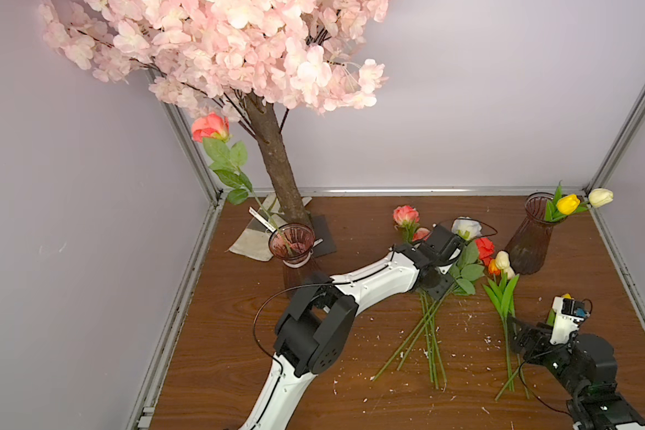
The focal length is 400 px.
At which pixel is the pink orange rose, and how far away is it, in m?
(227, 158), 0.787 m
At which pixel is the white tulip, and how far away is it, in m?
(599, 197), 0.821 m
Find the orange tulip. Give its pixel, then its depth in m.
(493, 266), 1.016 m
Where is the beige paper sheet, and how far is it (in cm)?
(251, 240), 112.0 cm
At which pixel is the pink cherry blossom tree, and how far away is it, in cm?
(258, 39), 52.5 cm
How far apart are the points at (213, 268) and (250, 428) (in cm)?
55.4
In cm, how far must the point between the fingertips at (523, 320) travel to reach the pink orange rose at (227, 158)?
69.9
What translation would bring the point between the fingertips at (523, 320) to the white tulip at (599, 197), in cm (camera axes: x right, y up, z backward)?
14.4, 26.2, 3.7
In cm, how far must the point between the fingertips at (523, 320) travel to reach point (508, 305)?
9.7
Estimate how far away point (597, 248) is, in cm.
110.8
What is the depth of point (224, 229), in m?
1.163
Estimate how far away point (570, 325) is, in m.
0.749
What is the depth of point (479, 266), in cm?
101.6
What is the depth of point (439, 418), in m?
0.822
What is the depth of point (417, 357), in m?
0.900
